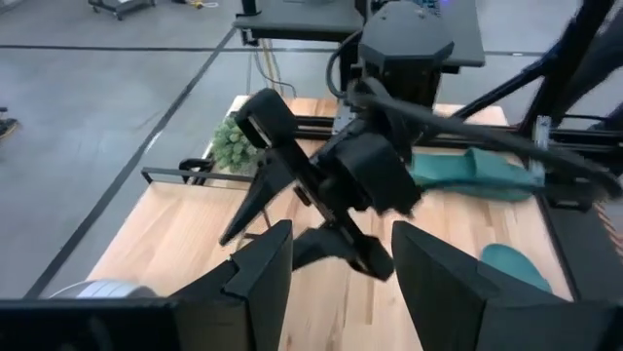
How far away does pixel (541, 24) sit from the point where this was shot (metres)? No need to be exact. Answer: roughly 3.06 metres
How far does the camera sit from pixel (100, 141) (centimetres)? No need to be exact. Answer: roughly 230 centimetres
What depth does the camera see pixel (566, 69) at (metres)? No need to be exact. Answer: roughly 0.58 metres
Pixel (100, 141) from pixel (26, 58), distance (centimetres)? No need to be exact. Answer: roughly 202 centimetres
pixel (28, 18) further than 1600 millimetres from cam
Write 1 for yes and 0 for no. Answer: 1
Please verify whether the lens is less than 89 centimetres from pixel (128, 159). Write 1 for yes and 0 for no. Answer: 0
